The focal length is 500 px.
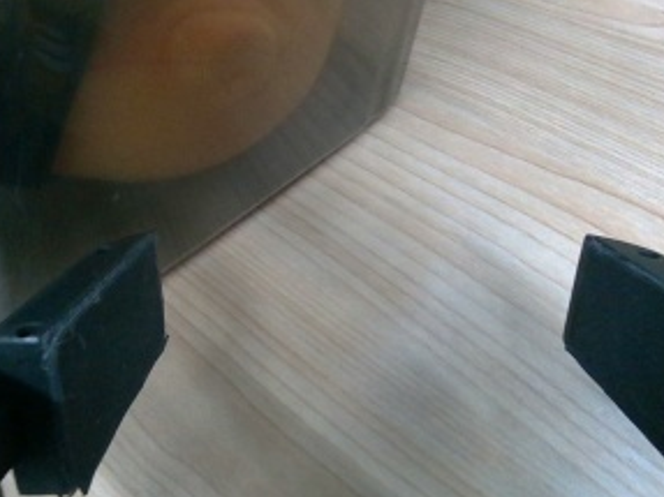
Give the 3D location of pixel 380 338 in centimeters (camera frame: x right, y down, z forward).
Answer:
(1.3, 2.4, 13.6)

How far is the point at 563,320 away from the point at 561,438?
0.031 metres

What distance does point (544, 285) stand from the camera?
0.143 m

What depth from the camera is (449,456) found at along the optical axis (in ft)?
0.395

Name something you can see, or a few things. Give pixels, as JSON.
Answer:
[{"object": "wall", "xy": [112, 100]}]

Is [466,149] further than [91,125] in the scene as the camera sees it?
Yes

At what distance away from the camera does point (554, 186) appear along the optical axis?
160mm

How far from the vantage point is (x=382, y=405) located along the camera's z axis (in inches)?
4.99

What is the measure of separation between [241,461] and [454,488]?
1.97 inches

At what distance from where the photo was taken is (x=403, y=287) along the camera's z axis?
0.143 m

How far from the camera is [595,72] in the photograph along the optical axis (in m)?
0.187

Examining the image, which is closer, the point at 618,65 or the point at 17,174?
the point at 17,174

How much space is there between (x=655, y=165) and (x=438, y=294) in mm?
87

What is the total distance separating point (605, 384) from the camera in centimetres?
8.8

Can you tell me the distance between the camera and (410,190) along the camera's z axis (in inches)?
6.32

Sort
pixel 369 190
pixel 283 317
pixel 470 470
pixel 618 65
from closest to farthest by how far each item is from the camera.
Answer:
pixel 470 470
pixel 283 317
pixel 369 190
pixel 618 65

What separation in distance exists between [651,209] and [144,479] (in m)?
0.161

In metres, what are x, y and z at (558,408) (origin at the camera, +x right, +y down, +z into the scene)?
(0.056, 0.039, 0.126)
